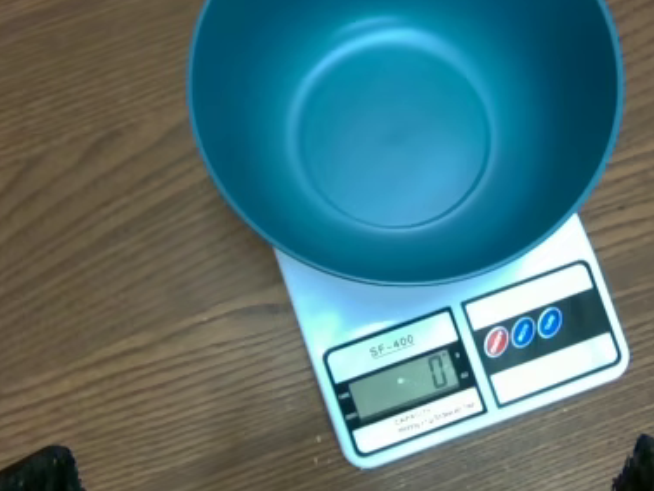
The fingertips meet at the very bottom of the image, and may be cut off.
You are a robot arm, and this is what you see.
If the end effector should aim straight at the bright blue bowl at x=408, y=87, what in-plane move is needed? (in inches)
Answer: right: 1.0 inches, up: 1.4 inches
pointing line of jaws within 2 inches of the round button at x=550, y=320
(yes/no)
Answer: no
Forward gap along the approach axis between gripper tips and the white scale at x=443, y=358? (in inches)
Answer: 6.5 inches
Along the gripper's forward direction, how far do the fingertips have left to the bright blue bowl? (in inches)
Answer: 9.0 inches
How far must I translate sideways so my jaws align with the white scale? (in inches)
Answer: right: 1.7 inches
Forward gap along the approach axis between gripper tips and the round button at x=550, y=320? (in inches)
Answer: 6.9 inches
